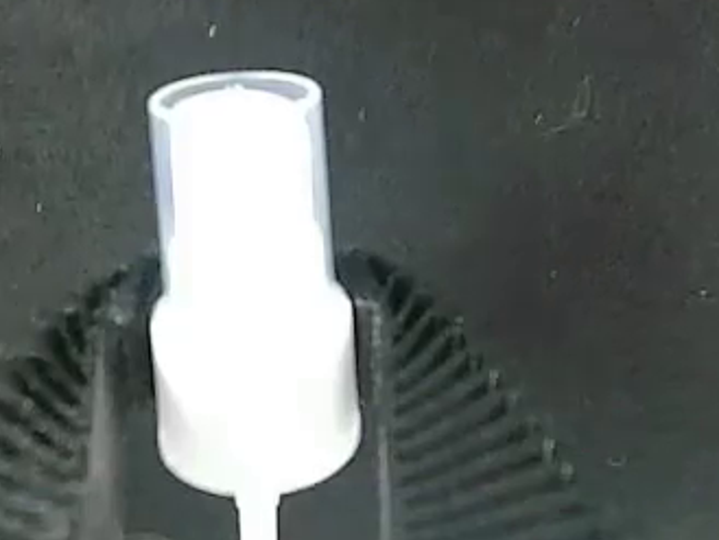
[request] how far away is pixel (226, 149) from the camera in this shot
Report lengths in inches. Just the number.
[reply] 4.5
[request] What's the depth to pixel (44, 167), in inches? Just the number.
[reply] 7.5
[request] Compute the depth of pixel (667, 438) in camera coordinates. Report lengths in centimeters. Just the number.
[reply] 22.8
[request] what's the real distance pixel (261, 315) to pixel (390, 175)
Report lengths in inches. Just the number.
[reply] 3.4
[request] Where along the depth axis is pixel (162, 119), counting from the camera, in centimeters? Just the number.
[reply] 11.8
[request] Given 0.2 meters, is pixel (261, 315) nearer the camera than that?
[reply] Yes
